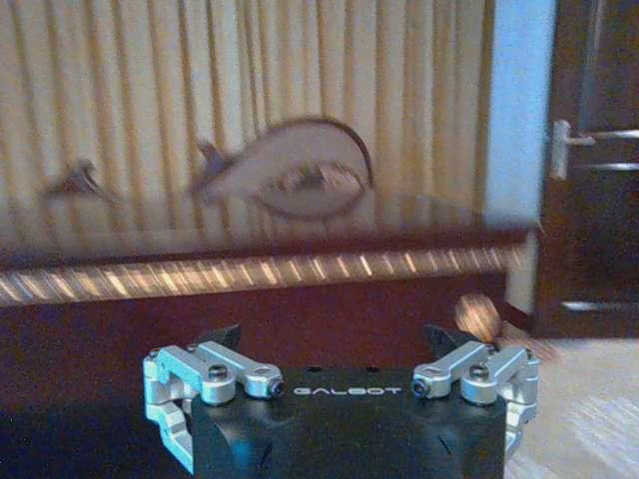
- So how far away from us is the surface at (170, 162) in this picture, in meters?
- Approximately 2.24m
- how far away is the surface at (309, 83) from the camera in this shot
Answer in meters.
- Approximately 2.24m
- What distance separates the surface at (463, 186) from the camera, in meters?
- Approximately 2.47m
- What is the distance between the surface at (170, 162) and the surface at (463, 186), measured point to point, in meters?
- Approximately 1.80m
